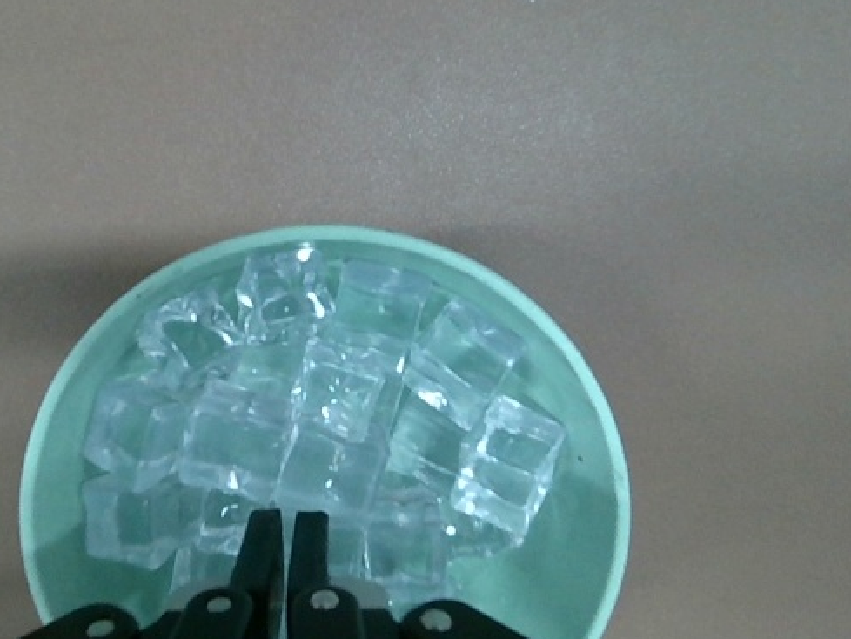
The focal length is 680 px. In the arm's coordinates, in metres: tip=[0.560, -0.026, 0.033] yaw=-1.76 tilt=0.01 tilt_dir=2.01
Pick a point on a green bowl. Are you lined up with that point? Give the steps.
Green bowl: pixel (550, 589)
Going straight down, the gripper lands at: (296, 488)
Offset right in the picture ≈ 0.063 m
Offset up in the picture ≈ -0.008 m
Picture right, in the arm's axes = (cos(yaw), sin(yaw)) = (cos(-1.76), sin(-1.76)) = (-0.188, -0.982)
Picture up, in the arm's axes = (-sin(yaw), cos(yaw)) = (0.982, -0.188)
Move = offset right × picture right + offset up × picture up = 0.063 × (-0.188, -0.982) + (-0.008) × (0.982, -0.188) = (-0.020, -0.060) m
New position = tip + move = (0.560, -0.026) + (-0.020, -0.060) = (0.540, -0.086) m
Length of the move = √((-0.020)² + (-0.060)²) = 0.063 m
Lined up (within 0.02 m)? 0.063 ≥ 0.02, so no
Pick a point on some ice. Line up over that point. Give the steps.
Ice: pixel (465, 354)
Going straight down, the gripper lands at: (296, 488)
Offset right in the picture ≈ 0.044 m
Offset up in the picture ≈ 0.047 m
Picture right, in the arm's axes = (cos(yaw), sin(yaw)) = (cos(-1.76), sin(-1.76)) = (-0.188, -0.982)
Picture up, in the arm's axes = (-sin(yaw), cos(yaw)) = (0.982, -0.188)
Move = offset right × picture right + offset up × picture up = 0.044 × (-0.188, -0.982) + 0.047 × (0.982, -0.188) = (0.038, -0.052) m
New position = tip + move = (0.560, -0.026) + (0.038, -0.052) = (0.598, -0.078) m
Length of the move = √(0.038² + (-0.052)²) = 0.064 m
Lined up before the move (within 0.02 m)? 0.064 ≥ 0.02, so no
